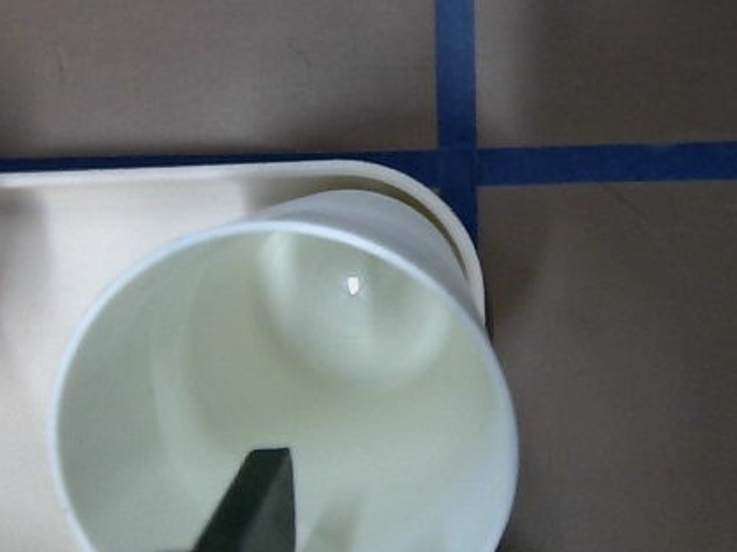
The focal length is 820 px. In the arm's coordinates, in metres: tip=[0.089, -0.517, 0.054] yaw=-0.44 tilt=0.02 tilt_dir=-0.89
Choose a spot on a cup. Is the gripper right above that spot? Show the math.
Cup: pixel (312, 327)
Where the gripper would land: (530, 355)
Error right in the image ≈ -0.058 m
Error up in the image ≈ 0.010 m
Image right, in the arm's axes = (cos(yaw), sin(yaw)) = (cos(-0.44), sin(-0.44)) = (0.905, -0.426)
Image up, in the arm's axes = (-sin(yaw), cos(yaw)) = (0.426, 0.905)
Move = error right × image right + error up × image up = -0.058 × (0.905, -0.426) + 0.010 × (0.426, 0.905) = (-0.048, 0.034) m
New position = tip + move = (0.089, -0.517) + (-0.048, 0.034) = (0.041, -0.483) m
Length of the move = √((-0.048)² + 0.034²) = 0.059 m
Lined up (within 0.02 m)? 0.059 ≥ 0.02, so no
